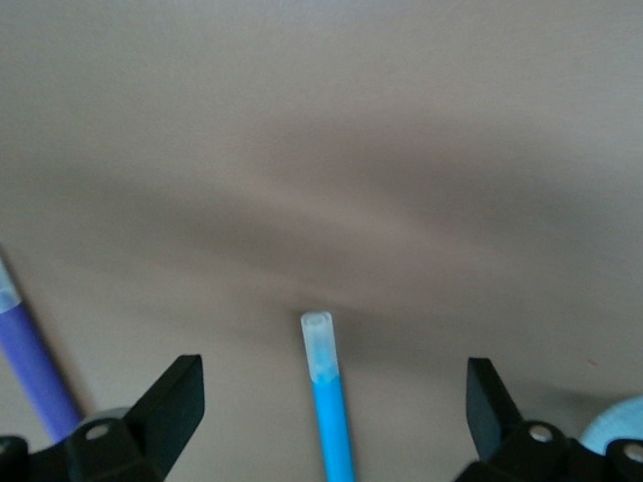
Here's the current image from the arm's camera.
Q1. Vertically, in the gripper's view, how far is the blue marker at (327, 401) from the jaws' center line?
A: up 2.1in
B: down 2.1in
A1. B

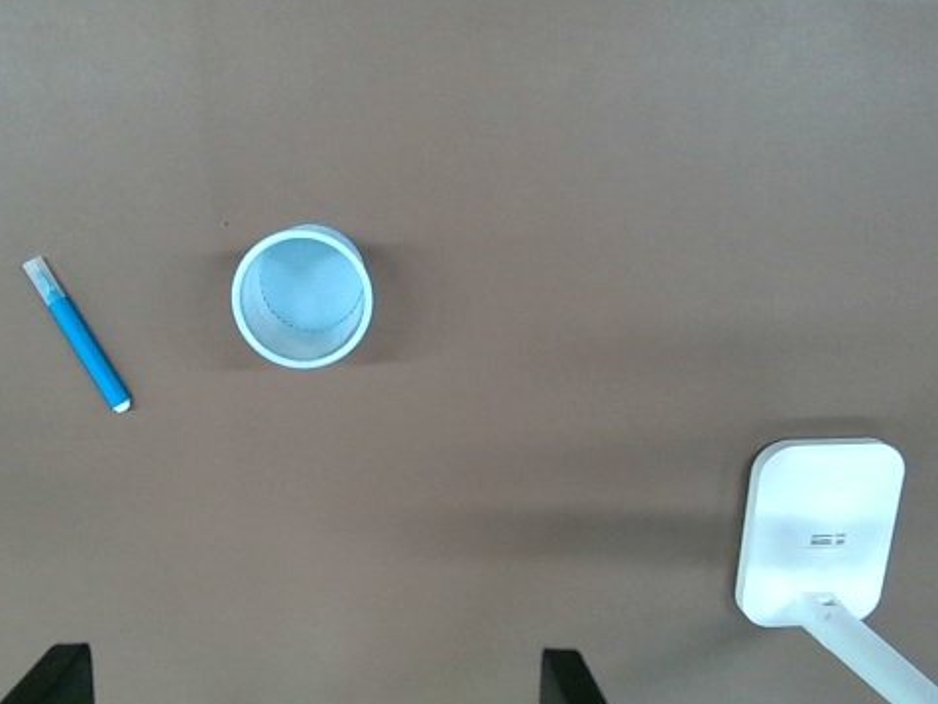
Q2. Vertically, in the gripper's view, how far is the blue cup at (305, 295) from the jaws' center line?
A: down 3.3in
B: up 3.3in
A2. B

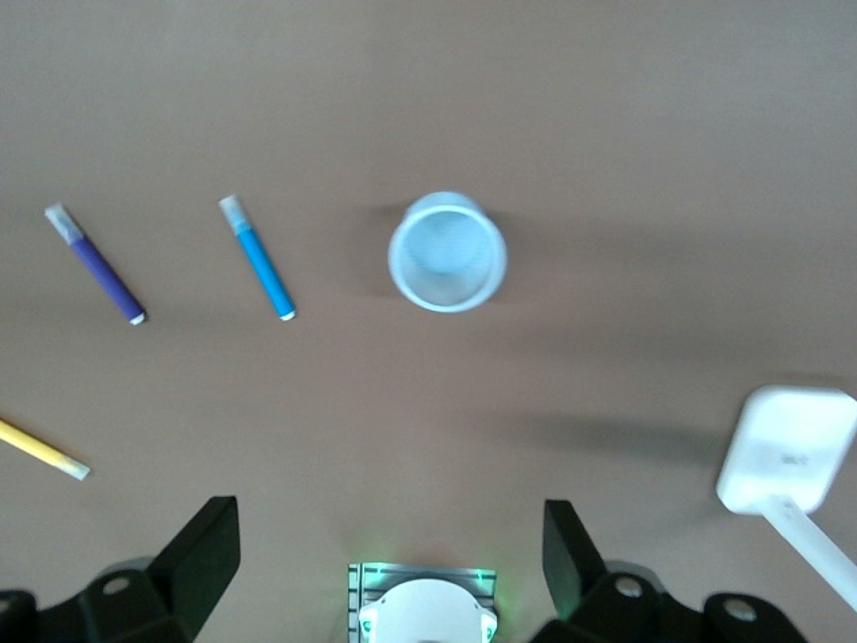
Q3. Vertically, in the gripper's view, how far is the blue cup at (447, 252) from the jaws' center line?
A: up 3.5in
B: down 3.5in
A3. A

